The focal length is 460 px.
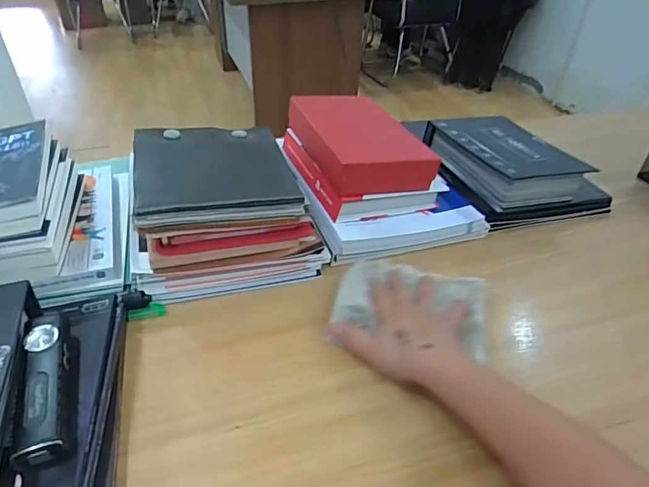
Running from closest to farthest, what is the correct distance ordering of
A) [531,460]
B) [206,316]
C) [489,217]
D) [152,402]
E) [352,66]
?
[531,460] → [152,402] → [206,316] → [489,217] → [352,66]

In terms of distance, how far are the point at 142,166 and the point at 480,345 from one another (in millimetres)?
425

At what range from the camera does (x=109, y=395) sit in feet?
1.306

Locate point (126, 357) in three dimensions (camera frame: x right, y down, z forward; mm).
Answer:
(-207, 119, 471)

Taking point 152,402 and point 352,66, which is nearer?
point 152,402

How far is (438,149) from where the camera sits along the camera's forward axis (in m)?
0.736

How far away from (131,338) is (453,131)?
21.31 inches

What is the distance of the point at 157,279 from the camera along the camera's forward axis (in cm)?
51.0

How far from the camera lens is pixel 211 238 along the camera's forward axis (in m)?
0.516

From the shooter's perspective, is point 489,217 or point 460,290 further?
point 489,217

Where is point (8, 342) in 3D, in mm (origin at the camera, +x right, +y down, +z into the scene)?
(-264, 82, 369)

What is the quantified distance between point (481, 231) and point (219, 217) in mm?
354

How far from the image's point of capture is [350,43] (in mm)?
2211

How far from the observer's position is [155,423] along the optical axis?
0.413m

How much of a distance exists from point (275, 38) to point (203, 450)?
207.8 cm

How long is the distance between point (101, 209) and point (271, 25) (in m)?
1.776

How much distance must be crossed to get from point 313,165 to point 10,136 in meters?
0.385

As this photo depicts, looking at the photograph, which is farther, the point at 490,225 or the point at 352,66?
the point at 352,66

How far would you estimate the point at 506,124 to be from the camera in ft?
2.476

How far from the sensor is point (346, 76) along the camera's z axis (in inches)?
90.64

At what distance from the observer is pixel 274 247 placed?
549mm

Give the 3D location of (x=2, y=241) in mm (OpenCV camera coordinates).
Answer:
(-325, -2, 445)

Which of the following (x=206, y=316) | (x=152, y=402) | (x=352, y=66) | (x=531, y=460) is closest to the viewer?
(x=531, y=460)
